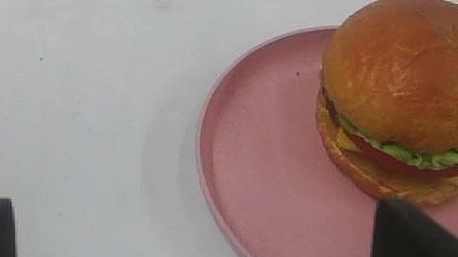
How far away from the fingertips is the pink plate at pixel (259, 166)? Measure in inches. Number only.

11.3

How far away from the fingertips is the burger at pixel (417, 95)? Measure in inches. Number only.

9.6

